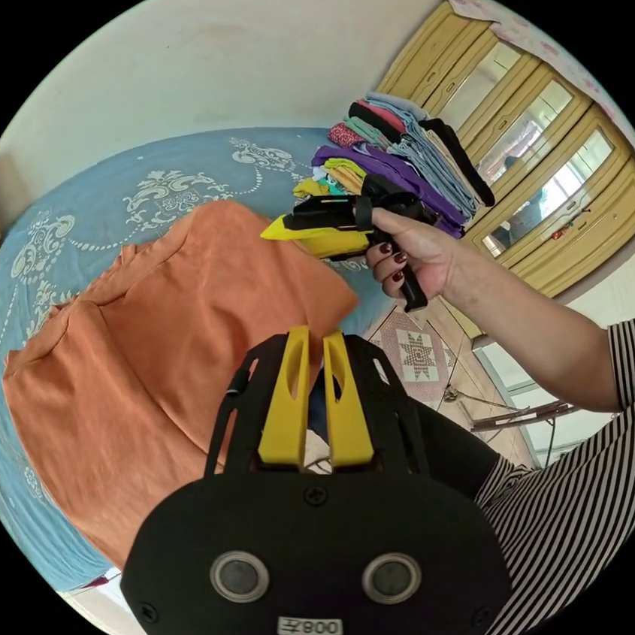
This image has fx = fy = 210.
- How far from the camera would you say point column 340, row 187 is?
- 515 mm
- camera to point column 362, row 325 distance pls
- 457 mm
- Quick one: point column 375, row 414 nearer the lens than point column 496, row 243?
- Yep
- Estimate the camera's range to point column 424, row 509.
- 37 mm
